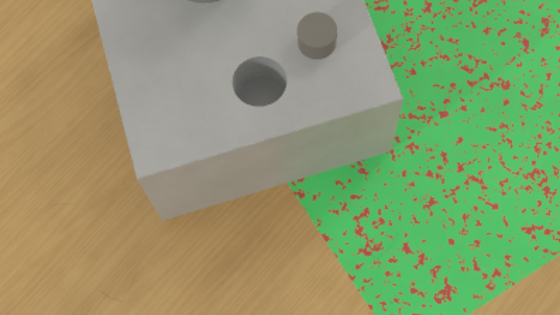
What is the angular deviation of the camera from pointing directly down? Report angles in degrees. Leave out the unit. 20
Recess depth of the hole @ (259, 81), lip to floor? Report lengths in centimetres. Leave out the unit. 2.7
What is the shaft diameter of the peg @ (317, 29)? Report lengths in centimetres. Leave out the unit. 2.0
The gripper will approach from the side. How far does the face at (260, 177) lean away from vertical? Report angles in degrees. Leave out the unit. 0
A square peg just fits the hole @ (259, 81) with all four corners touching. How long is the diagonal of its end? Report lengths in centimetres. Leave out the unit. 2.8
